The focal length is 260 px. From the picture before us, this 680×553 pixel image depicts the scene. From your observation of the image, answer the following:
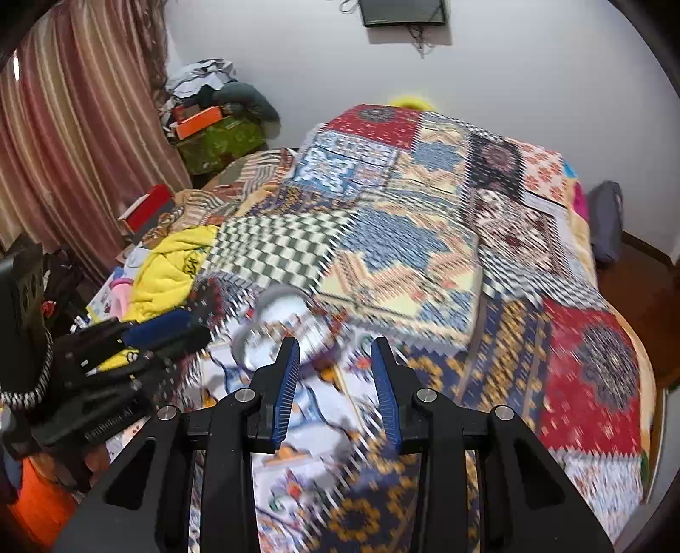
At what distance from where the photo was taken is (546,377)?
0.570ft

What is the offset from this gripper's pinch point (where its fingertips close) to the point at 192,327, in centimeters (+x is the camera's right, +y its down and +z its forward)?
(-9.4, -0.5, 2.7)

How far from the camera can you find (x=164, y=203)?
1.04 metres

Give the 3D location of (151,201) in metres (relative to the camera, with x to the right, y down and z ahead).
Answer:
(-0.848, -0.372, 0.981)

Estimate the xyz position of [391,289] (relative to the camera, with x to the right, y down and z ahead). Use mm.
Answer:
(60, 8, 261)

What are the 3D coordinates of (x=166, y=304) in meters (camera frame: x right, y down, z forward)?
(-0.328, 0.046, 0.447)

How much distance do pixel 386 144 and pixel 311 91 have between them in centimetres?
106.1

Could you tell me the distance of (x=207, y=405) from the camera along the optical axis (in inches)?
8.70

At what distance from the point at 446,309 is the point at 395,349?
0.06m

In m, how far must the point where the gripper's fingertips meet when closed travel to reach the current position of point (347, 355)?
0.13

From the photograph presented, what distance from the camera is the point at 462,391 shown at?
0.20 metres

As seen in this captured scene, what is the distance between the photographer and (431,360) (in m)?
0.22

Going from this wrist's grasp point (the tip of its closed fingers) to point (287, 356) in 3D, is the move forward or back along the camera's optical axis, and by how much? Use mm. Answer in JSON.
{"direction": "back", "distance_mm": 28}

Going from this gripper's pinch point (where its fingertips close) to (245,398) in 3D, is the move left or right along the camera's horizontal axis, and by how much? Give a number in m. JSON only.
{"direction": "left", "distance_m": 0.028}

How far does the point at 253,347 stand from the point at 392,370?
18.4cm

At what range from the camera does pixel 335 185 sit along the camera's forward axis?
541 mm

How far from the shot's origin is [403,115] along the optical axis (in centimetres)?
60.4

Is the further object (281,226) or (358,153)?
(358,153)

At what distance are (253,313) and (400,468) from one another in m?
0.20

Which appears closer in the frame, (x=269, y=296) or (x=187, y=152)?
(x=269, y=296)

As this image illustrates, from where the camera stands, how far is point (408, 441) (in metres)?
0.06

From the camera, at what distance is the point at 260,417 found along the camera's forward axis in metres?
0.07

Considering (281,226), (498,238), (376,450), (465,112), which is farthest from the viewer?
(465,112)

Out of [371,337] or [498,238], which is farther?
[498,238]

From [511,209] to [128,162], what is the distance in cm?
200.4

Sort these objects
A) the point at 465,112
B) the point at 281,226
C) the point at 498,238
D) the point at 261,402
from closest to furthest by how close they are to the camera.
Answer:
1. the point at 261,402
2. the point at 281,226
3. the point at 498,238
4. the point at 465,112

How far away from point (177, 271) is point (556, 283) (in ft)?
2.27
